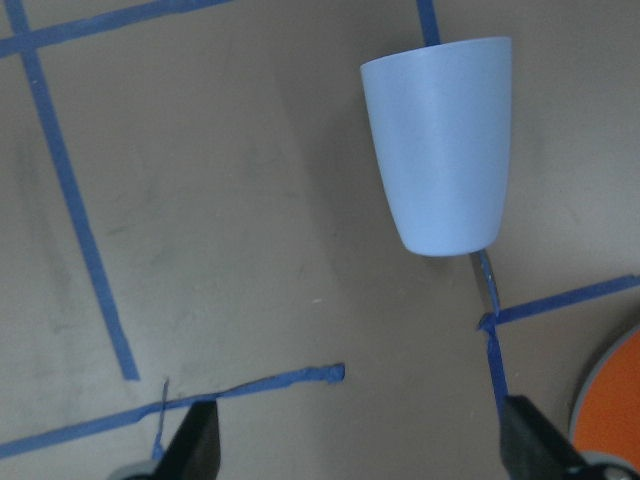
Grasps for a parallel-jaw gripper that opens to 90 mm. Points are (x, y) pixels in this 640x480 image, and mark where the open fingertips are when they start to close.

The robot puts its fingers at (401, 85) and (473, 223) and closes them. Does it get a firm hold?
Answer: No

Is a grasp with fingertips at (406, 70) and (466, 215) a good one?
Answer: No

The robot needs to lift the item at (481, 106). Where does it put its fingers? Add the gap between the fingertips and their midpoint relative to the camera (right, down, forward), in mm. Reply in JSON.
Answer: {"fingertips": [[361, 166], [514, 146]], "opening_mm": 90, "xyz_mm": [67, -49, 267]}

